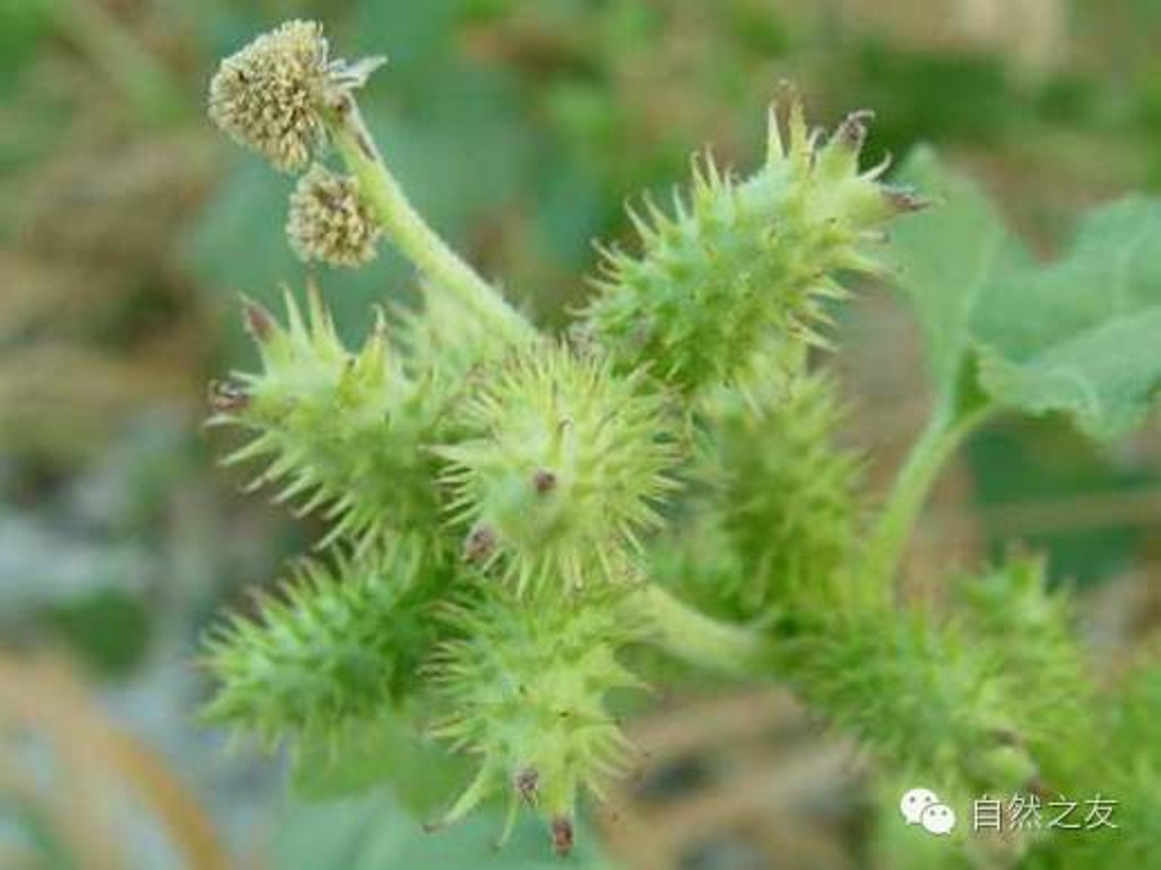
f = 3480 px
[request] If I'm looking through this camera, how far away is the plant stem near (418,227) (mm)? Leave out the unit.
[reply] 198
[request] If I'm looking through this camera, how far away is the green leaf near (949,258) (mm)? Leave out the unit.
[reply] 250
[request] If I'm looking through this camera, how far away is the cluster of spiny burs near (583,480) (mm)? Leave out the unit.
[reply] 191
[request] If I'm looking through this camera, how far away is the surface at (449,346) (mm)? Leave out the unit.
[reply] 210
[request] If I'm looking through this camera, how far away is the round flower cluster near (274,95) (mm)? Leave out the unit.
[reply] 194
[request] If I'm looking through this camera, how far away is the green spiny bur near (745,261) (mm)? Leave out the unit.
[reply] 194
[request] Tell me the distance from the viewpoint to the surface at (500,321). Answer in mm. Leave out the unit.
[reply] 202
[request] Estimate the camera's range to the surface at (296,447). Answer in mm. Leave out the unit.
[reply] 201
